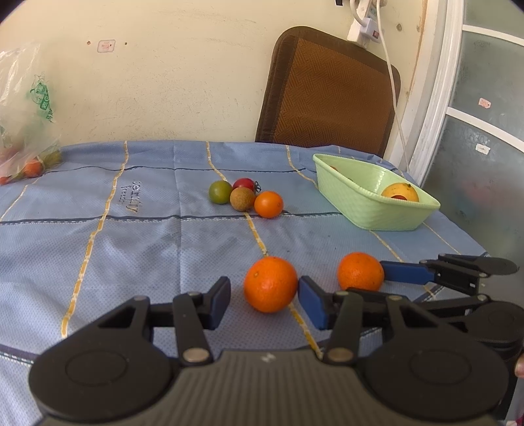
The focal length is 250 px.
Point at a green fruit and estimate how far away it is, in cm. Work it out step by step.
Location: (221, 190)
Opposite edges: (216, 203), (223, 180)
Size in the image = sqrt((223 - 216)^2 + (203 - 180)^2) = 24 px
True size ≈ 2.7 cm
Depth = focal length * true size / size in the image = 250 * 2.7 / 24 = 28.1 cm
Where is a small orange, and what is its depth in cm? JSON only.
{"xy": [271, 280], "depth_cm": 14.2}
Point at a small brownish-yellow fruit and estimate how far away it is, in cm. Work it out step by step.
Location: (242, 197)
Opposite edges: (230, 195), (253, 202)
Size in the image = sqrt((253 - 230)^2 + (202 - 195)^2) = 24 px
True size ≈ 2.7 cm
Depth = focal length * true size / size in the image = 250 * 2.7 / 24 = 28.1 cm
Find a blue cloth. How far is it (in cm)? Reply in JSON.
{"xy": [164, 242], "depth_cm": 19.9}
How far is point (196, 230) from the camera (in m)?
0.225
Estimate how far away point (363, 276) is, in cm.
17.6
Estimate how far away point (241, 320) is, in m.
0.151
